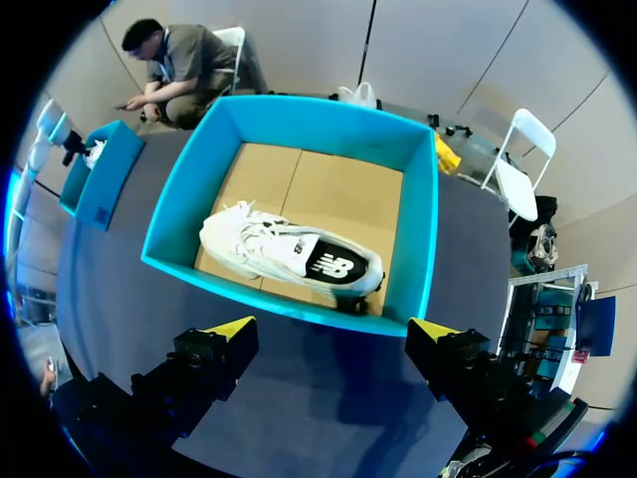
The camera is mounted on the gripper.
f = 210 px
> How far is the surface at (160, 201) from where the picture was taken?
8.6 in
> Estimate how far the surface at (169, 196) lies from the surface at (308, 358) in the physical scene.
13.3 in
> distance camera the surface at (443, 101)
45.1 in
